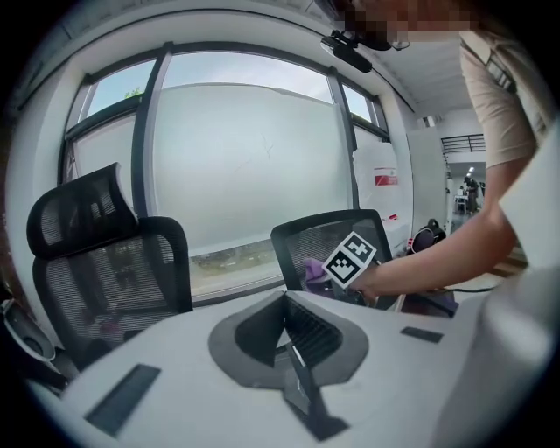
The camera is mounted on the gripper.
### Estimate the camera's range to the point at (224, 184).
846 mm.

### From where this photo was taken, how far away is the point at (296, 188)?
About 1048 mm.

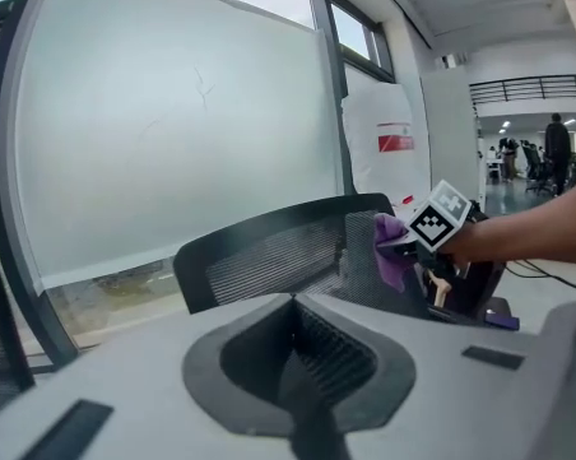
### Estimate the camera's range to the point at (410, 181).
686 mm.

### From where this photo was taken, how far away is the point at (283, 187)?
About 1039 mm.

